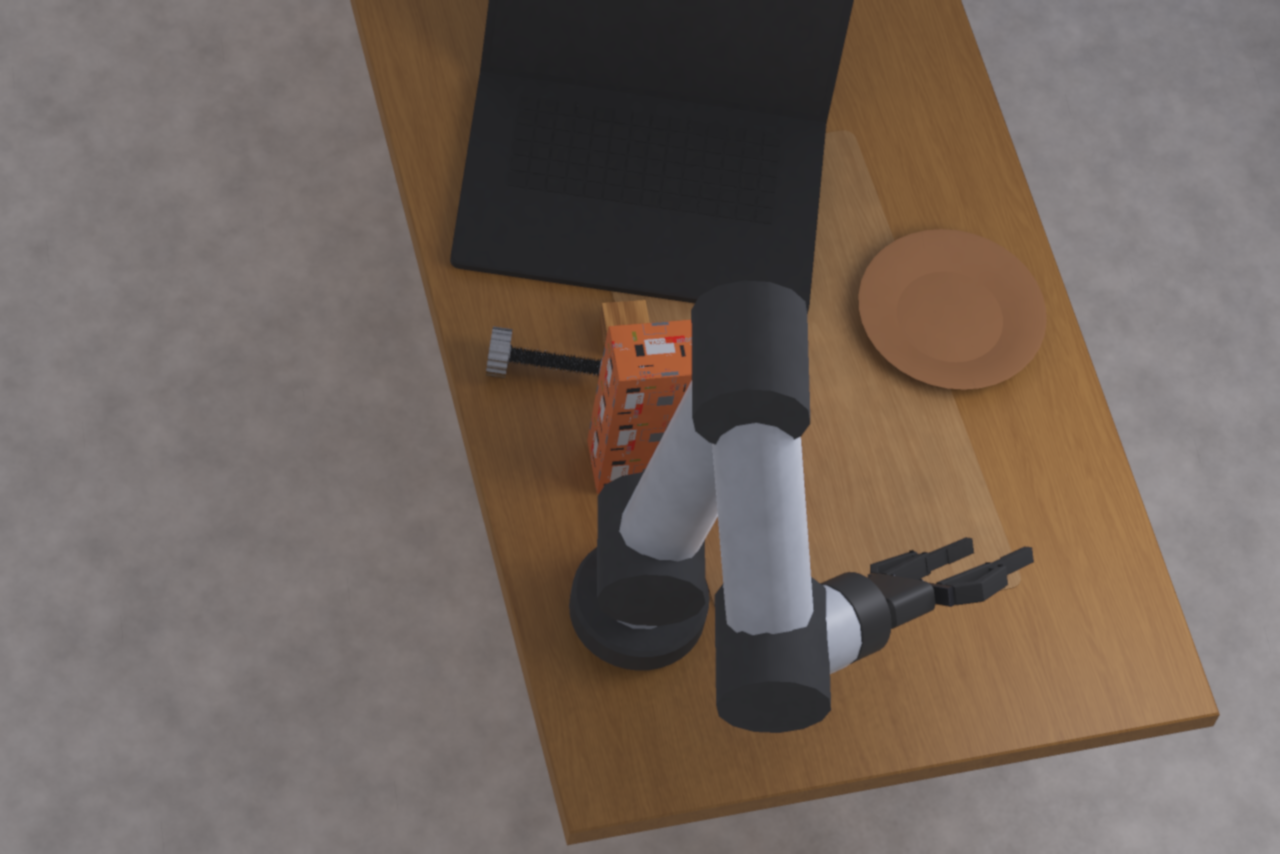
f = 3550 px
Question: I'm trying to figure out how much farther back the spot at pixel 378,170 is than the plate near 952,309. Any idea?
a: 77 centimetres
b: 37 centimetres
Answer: a

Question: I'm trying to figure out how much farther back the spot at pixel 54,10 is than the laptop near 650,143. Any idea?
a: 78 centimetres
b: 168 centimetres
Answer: a

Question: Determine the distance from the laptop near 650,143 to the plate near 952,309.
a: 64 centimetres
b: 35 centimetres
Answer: b

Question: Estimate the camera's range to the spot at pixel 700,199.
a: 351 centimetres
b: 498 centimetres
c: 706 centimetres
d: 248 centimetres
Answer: a

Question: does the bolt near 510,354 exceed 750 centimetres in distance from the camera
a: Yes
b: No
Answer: b

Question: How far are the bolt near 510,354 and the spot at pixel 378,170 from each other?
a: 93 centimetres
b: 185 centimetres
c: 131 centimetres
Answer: a

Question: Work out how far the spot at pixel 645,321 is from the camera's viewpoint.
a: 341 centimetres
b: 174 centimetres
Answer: a

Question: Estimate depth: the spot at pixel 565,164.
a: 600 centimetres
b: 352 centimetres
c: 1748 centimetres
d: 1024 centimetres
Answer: b

